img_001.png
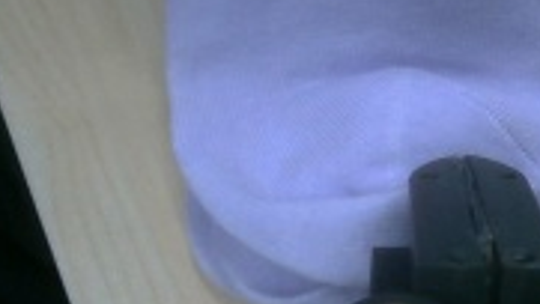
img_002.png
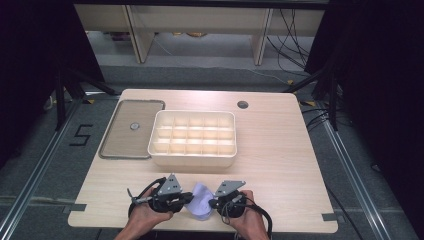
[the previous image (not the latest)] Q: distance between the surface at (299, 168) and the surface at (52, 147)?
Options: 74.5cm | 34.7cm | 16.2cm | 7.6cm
7.6cm
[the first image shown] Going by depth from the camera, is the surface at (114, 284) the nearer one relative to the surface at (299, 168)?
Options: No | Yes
No
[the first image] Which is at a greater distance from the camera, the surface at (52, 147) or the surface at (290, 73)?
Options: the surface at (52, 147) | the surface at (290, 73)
the surface at (52, 147)
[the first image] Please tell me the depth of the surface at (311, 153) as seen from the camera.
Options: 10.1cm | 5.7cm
10.1cm
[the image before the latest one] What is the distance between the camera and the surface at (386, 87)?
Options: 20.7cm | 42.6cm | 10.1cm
10.1cm
